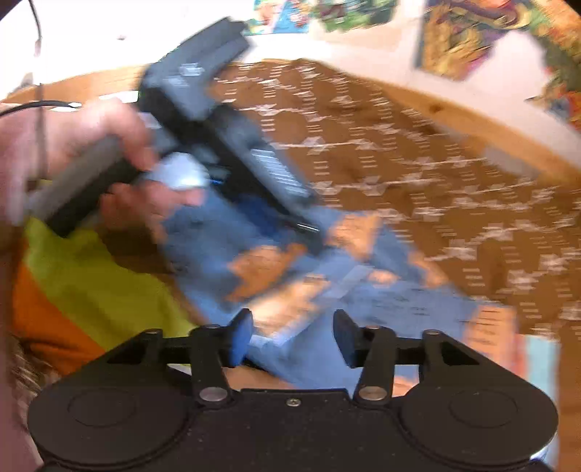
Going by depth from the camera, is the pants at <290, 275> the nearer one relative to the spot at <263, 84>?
Yes.
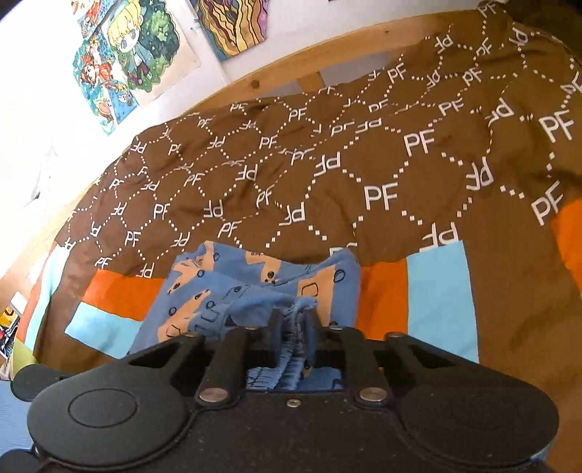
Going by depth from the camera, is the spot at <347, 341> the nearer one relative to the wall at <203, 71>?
Yes.
